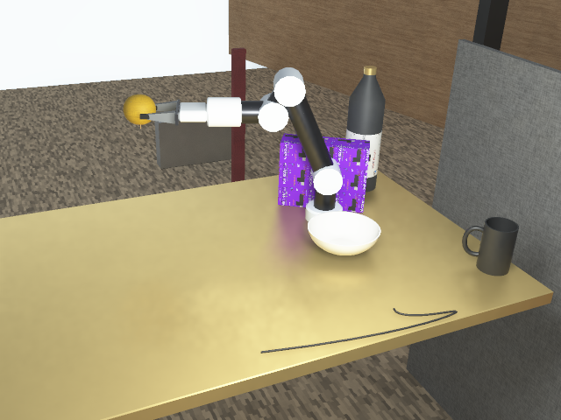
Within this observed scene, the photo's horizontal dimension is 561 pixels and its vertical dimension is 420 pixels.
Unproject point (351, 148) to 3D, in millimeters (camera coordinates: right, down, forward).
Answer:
(163, -141, 1471)

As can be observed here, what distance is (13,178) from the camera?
366.6 cm

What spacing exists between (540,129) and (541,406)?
74.8 centimetres

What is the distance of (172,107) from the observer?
1.409 m

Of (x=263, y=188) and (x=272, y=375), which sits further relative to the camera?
(x=263, y=188)

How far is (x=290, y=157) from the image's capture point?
150.2cm

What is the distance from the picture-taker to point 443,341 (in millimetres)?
2099

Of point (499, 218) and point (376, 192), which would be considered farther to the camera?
point (376, 192)

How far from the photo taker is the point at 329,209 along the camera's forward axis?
4.810 ft

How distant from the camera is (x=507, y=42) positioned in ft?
13.482

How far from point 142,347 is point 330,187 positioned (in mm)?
565

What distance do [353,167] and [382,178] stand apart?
255 millimetres

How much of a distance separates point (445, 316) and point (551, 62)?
325.3 cm

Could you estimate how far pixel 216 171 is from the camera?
3.854 metres

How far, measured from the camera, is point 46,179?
366.1 centimetres

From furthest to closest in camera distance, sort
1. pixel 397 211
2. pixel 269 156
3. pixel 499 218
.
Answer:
pixel 269 156
pixel 397 211
pixel 499 218

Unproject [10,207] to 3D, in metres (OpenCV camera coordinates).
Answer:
(-1.401, -0.011, 3.341)
